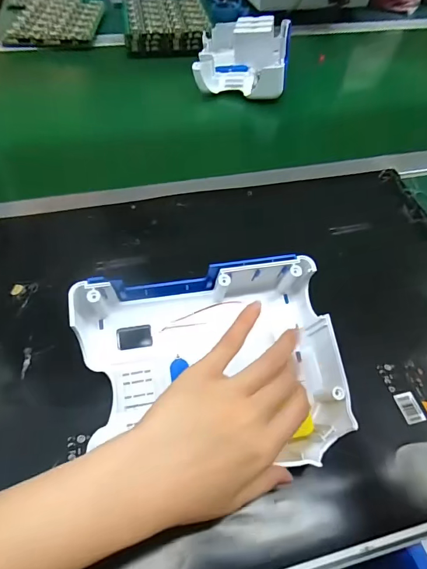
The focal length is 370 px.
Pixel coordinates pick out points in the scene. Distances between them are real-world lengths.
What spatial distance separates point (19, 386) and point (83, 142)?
2.140ft

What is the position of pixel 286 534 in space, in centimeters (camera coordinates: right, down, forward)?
(4.7, 16.3, 24.3)

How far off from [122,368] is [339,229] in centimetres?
28.2

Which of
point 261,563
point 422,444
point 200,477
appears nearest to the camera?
point 200,477

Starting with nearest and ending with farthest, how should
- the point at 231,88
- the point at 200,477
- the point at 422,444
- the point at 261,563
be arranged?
the point at 200,477
the point at 261,563
the point at 422,444
the point at 231,88

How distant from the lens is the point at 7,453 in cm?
27.2

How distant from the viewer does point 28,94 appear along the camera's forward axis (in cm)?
70.2

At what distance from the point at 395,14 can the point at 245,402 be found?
100.8 cm

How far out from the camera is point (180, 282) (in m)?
0.307

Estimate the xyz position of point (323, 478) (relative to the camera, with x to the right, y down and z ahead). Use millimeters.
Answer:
(81, 142, 273)

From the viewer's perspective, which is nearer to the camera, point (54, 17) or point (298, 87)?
point (54, 17)

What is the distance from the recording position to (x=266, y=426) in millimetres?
200

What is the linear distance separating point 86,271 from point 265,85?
15.22 inches

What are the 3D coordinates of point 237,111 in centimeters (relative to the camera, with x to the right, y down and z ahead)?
(3.8, -27.5, 58.9)

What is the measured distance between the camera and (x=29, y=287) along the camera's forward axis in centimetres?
34.5

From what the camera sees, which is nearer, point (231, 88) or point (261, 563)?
point (261, 563)

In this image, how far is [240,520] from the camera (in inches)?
9.74

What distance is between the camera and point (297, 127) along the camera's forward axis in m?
0.892

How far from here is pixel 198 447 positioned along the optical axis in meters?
0.188

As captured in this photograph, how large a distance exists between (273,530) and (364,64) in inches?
41.91

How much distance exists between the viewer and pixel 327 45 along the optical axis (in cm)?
82.2

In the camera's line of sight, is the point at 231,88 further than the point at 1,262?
Yes

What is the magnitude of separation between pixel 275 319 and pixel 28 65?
678 millimetres
